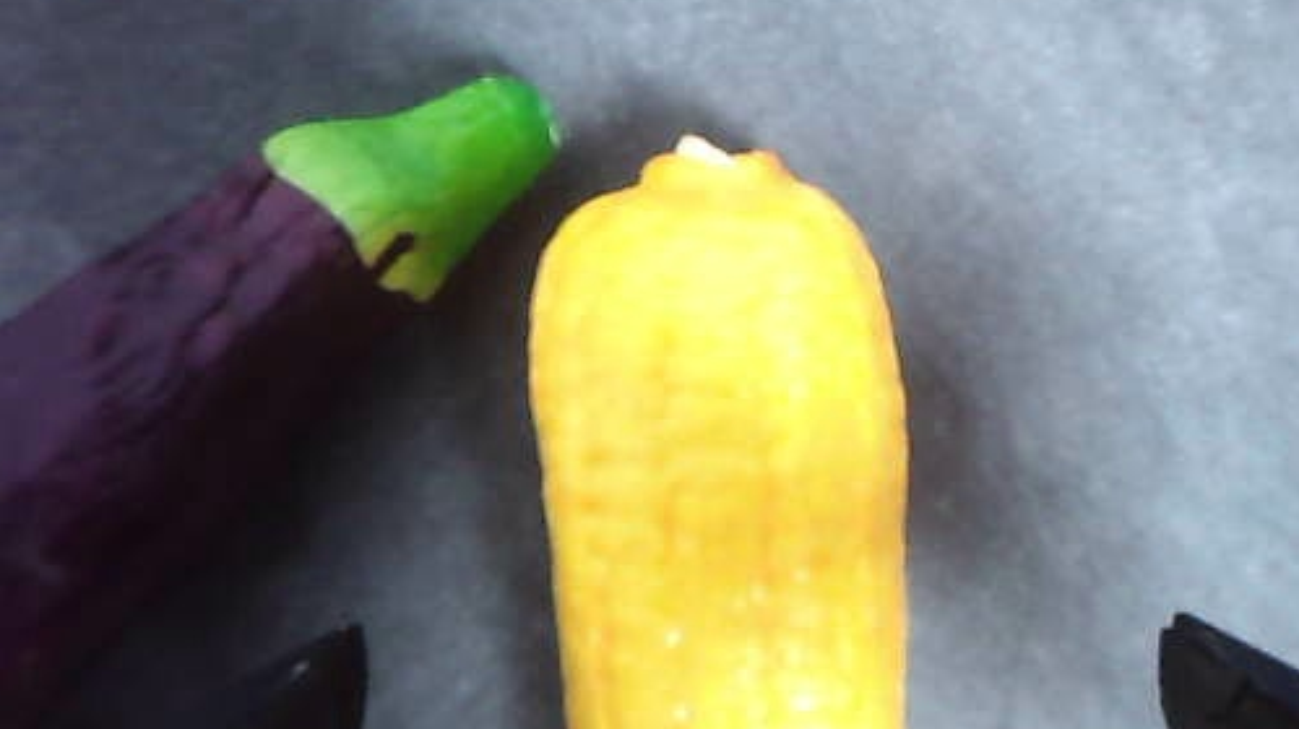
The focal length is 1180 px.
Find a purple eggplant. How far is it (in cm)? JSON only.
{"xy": [149, 397], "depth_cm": 13.3}
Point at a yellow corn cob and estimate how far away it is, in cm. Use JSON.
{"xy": [727, 602], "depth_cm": 12.6}
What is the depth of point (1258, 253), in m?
0.169
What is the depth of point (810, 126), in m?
0.164
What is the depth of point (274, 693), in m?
0.112
